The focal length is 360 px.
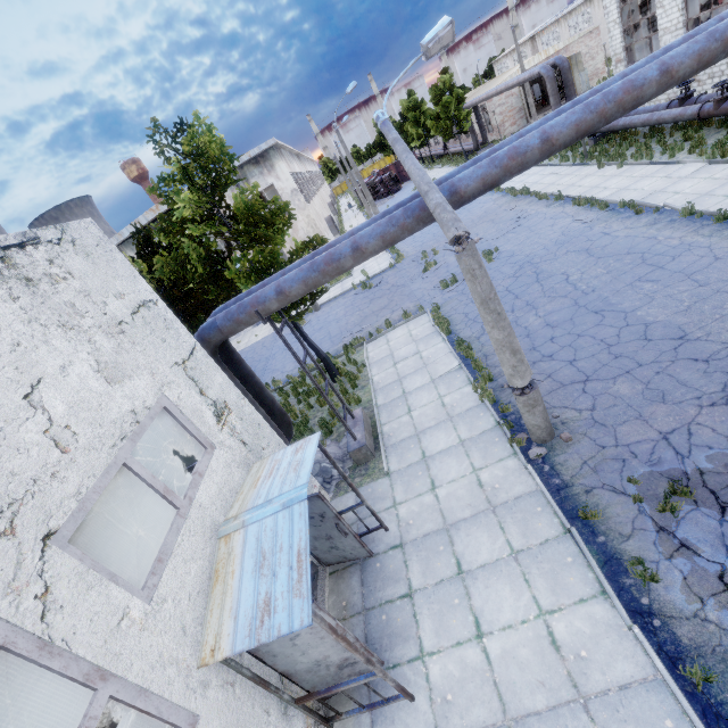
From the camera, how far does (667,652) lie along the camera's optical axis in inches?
182

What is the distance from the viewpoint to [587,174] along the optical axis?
19531 millimetres

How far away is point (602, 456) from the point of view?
7016 mm

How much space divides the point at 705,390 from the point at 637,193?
11690 millimetres

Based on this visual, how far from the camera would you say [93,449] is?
14.4ft

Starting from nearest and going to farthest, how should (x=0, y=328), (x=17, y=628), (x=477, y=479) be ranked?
(x=17, y=628)
(x=0, y=328)
(x=477, y=479)

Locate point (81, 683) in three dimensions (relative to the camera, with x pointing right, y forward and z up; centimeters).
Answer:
(-258, 332, -291)

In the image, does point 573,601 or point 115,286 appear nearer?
point 573,601

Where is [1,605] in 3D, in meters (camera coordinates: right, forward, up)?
(-3.02, 3.03, -2.01)

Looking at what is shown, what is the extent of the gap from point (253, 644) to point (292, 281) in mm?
6133

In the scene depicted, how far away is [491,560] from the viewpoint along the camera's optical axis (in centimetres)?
652

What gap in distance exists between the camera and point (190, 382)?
21.9 ft

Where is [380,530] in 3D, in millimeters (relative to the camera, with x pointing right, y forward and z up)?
(370, 8164, -3738)

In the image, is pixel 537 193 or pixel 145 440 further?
pixel 537 193

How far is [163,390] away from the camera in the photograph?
19.5ft

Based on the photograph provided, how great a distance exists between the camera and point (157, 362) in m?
6.12

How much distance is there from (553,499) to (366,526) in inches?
149

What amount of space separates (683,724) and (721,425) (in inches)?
182

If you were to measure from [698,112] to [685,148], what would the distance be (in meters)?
1.38

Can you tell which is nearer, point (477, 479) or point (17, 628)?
point (17, 628)

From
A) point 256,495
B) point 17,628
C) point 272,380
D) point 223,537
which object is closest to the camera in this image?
point 17,628

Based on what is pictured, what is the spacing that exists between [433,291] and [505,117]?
36304mm

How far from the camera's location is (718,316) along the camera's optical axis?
27.0 ft
